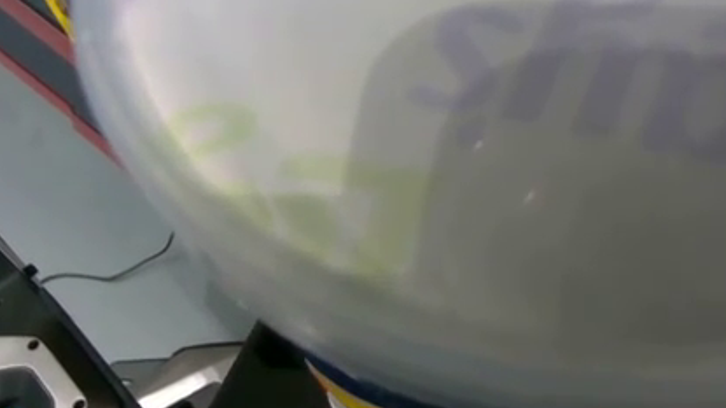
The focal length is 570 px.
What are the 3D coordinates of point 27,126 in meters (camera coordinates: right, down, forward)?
(-0.829, -0.190, 1.518)

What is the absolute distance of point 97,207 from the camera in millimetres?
1405

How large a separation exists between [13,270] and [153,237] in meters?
0.897

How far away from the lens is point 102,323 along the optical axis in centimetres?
130.1

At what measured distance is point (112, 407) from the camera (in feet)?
1.377

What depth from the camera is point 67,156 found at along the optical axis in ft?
4.818

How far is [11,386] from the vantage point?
0.431m

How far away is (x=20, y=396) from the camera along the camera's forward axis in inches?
16.89

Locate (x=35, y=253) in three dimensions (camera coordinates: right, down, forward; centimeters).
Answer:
(-74.2, 11.4, 138.6)

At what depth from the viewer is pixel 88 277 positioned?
1343mm

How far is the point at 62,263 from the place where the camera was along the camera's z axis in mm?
1366

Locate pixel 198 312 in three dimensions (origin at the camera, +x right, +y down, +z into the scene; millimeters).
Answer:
(-349, 236, 1271)

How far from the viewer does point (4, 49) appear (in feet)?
5.017
